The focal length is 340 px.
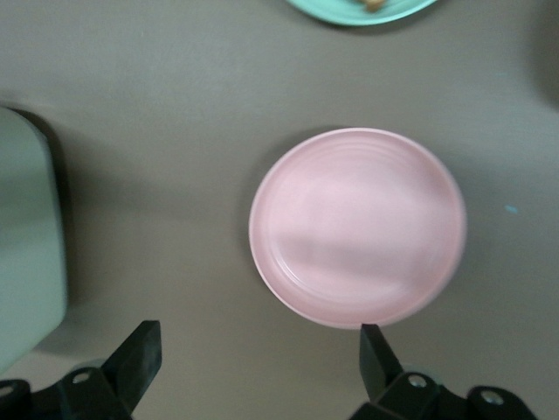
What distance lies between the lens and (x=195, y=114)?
320mm

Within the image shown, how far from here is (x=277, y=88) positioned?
0.309m

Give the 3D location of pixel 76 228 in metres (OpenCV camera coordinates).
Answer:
(-0.221, 0.016, 0.360)

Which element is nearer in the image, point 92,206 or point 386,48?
point 386,48

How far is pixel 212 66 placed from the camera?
0.307 m

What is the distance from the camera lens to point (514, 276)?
13.54 inches

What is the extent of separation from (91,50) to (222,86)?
125 millimetres

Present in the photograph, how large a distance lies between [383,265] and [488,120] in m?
0.166

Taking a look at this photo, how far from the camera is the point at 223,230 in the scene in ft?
1.153

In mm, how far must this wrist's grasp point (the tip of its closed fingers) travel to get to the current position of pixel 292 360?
251

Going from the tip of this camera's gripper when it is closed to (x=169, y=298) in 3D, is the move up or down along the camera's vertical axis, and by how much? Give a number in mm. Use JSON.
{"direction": "down", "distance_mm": 33}

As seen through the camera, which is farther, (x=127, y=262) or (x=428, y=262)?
(x=127, y=262)

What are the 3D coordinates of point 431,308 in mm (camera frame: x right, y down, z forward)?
(160, 101, 361)

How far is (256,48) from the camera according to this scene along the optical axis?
300mm

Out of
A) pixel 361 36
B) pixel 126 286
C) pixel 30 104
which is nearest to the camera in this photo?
pixel 361 36

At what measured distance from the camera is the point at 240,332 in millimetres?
384

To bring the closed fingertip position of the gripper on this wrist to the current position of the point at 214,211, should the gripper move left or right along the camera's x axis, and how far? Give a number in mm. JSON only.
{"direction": "left", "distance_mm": 59}

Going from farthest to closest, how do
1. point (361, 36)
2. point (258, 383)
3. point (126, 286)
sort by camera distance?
point (258, 383), point (126, 286), point (361, 36)

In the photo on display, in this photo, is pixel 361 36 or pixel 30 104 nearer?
pixel 361 36

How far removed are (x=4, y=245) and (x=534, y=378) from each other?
0.544m

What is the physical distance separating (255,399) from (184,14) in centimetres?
41.9

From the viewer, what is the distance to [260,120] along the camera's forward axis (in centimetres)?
31.8

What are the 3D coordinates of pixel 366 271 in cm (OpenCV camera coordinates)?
(8.7, 6.0, 35.0)

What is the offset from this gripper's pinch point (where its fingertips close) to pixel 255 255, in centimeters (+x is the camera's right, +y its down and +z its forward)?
(-1.6, -2.1, 16.9)

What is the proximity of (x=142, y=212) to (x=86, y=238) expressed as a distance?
0.242ft

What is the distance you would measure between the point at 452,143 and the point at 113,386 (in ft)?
1.044

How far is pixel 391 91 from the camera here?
0.303 metres
